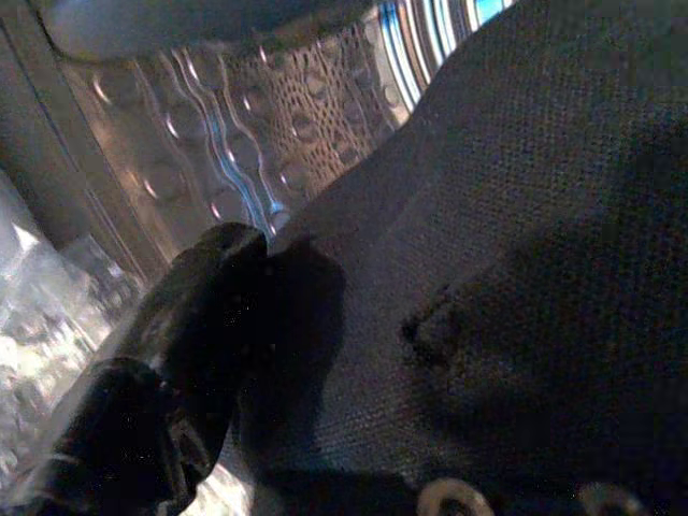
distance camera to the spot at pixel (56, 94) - 22.9cm
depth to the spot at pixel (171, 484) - 5.9cm
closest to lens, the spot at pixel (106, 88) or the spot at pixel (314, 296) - the spot at pixel (314, 296)
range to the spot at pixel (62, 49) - 22.8cm
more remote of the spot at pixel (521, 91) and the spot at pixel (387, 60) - the spot at pixel (387, 60)
